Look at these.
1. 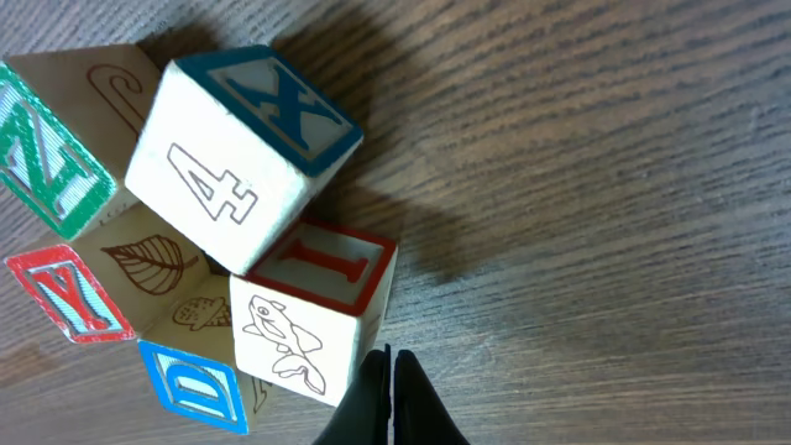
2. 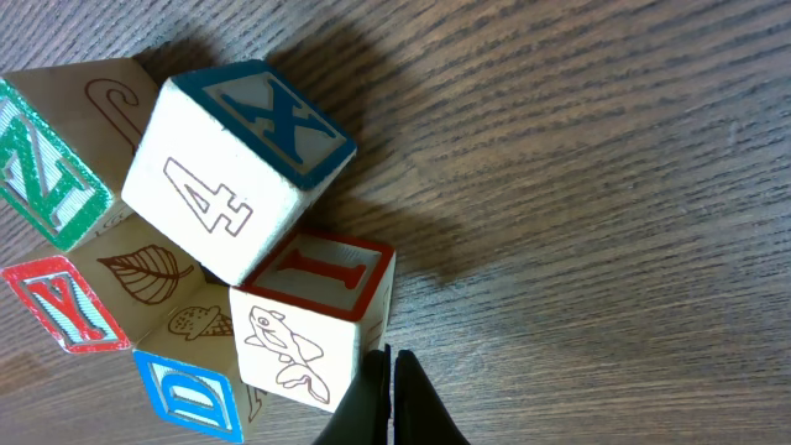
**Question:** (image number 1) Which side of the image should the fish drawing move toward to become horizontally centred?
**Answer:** right

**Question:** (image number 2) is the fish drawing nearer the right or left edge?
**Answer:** left

